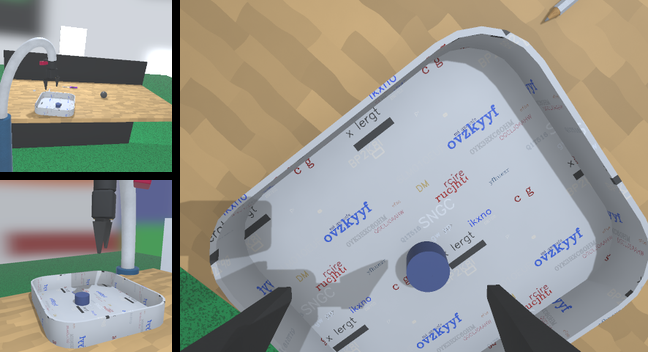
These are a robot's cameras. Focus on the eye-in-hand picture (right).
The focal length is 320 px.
Question: Looking at this photo, what's the depth of the tray at [452, 185]?
1. 10.7 inches
2. 20.0 inches
Answer: 1

Question: depth of the spot at [391, 166]
1. 1.7 inches
2. 10.5 inches
3. 5.7 inches
4. 3.1 inches
Answer: 2

Question: Estimate the distance from the camera to the cylinder at [427, 267].
1. 2.7 inches
2. 1.4 inches
3. 10.3 inches
4. 5.3 inches
Answer: 3

Question: What depth would a depth sensor at the camera report for the spot at [602, 64]?
1. 2.2 inches
2. 1.0 inches
3. 4.7 inches
4. 10.3 inches
Answer: 4

